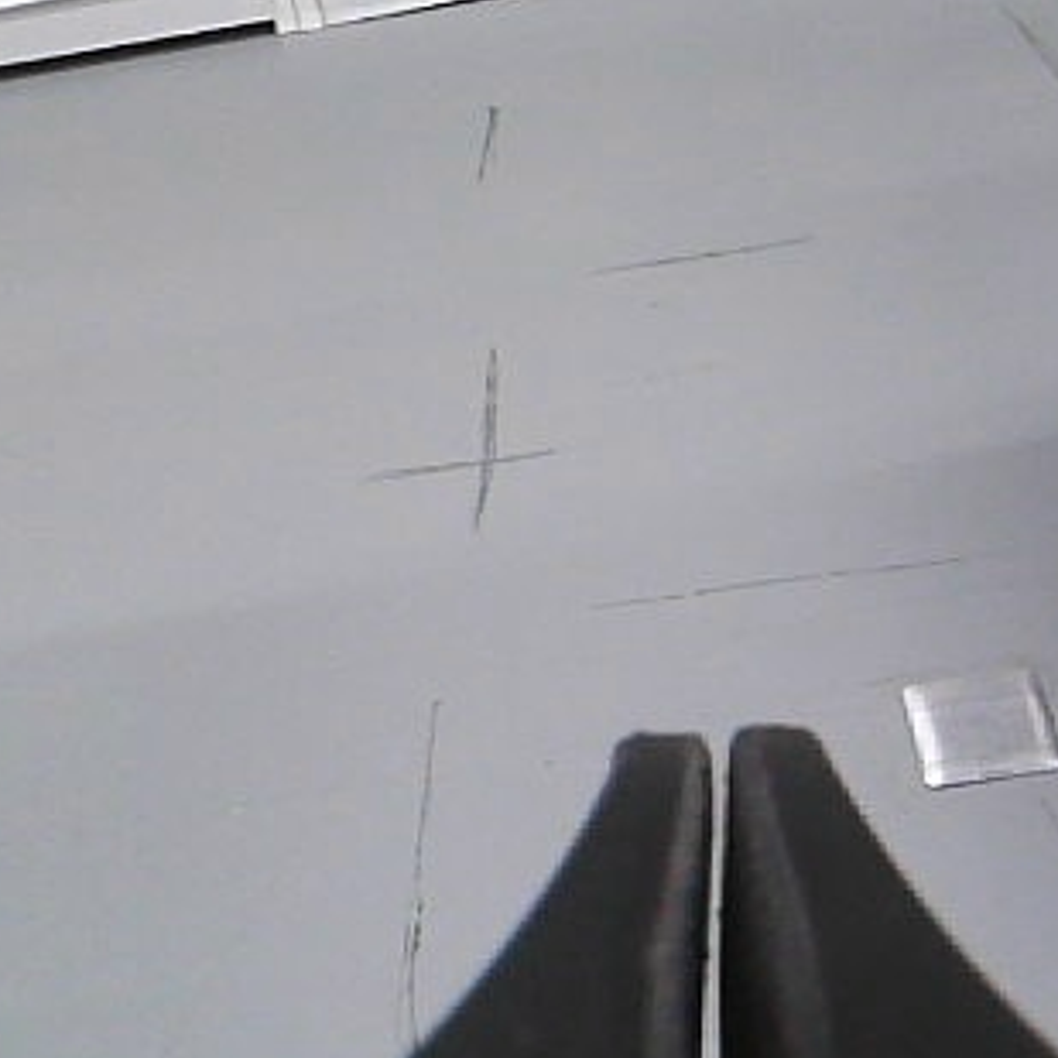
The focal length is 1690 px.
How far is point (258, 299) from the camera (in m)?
2.290
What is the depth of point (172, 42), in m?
3.243
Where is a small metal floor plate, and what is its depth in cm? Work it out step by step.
Position in the image: (984, 724)
Edges: (912, 740), (1054, 716)
Size in pixels = √((1054 - 912)² + (740 - 716)²) = 144 px
Actual size ≈ 12.1 cm
Depth = focal length × actual size / size in pixels = 1690 × 12.1 / 144 = 142.0 cm
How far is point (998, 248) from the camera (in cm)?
211.0
